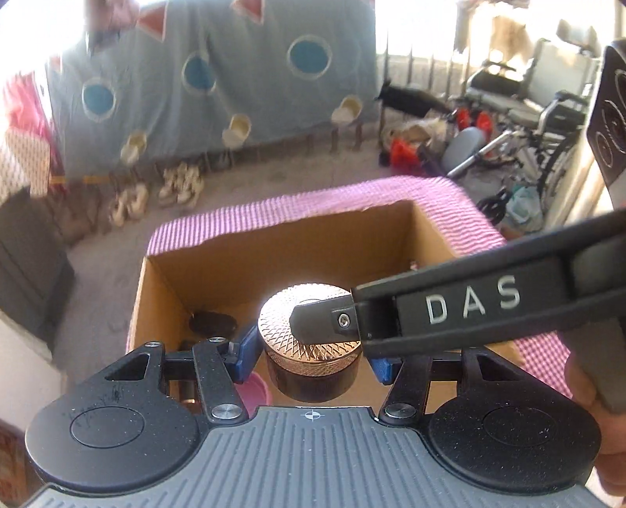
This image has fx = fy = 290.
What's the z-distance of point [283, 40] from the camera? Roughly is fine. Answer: ~107 cm
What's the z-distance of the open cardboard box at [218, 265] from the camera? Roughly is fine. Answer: ~31 cm
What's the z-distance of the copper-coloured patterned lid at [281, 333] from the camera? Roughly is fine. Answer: ~12 cm
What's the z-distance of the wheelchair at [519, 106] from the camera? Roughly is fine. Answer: ~90 cm
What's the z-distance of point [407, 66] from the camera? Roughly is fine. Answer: ~131 cm
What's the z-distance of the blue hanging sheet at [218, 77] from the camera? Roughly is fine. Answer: ~113 cm
